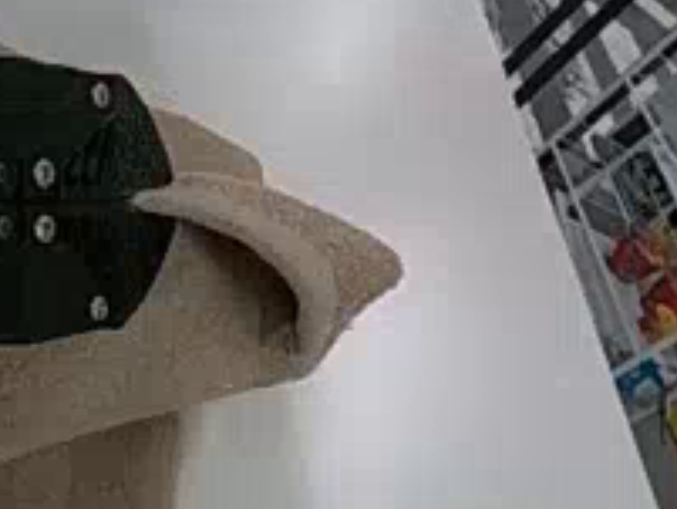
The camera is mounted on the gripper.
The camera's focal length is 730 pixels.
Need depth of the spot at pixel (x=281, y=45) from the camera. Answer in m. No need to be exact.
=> Approx. 0.61 m
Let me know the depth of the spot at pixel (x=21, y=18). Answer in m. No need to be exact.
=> Approx. 0.45 m
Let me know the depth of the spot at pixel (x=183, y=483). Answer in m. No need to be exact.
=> Approx. 0.35 m
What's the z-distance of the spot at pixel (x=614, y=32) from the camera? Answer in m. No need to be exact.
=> Approx. 4.93 m
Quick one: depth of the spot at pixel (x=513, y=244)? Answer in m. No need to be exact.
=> Approx. 0.64 m
